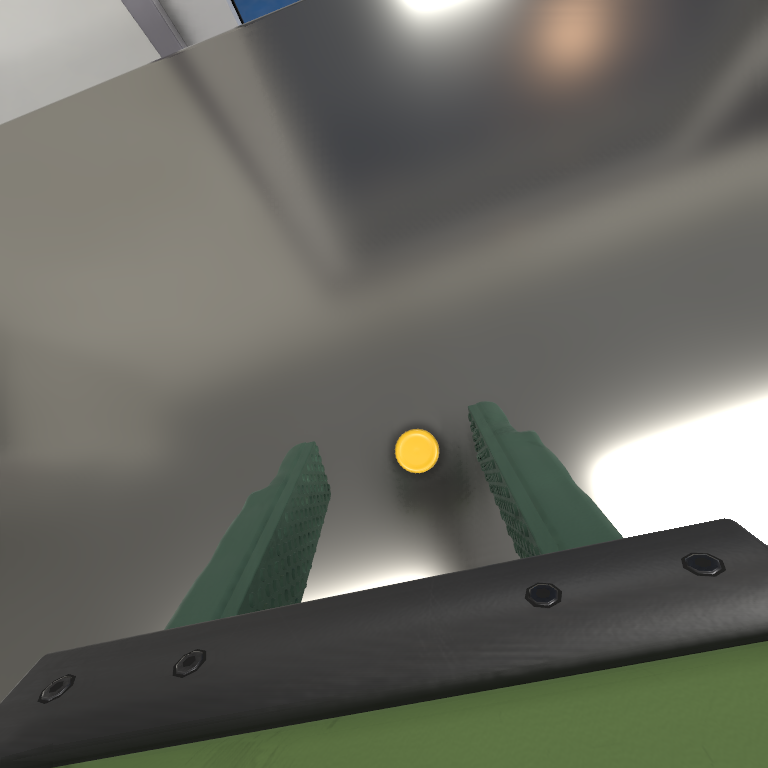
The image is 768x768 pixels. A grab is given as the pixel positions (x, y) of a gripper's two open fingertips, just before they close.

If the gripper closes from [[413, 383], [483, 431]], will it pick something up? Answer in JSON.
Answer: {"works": false, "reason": "misses"}

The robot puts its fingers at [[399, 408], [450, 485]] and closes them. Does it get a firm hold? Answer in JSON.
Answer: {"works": true}

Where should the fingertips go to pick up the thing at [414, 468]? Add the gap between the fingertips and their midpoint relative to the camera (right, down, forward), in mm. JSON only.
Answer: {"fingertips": [[414, 414], [419, 488]], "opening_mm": 52, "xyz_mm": [24, 48, 336]}

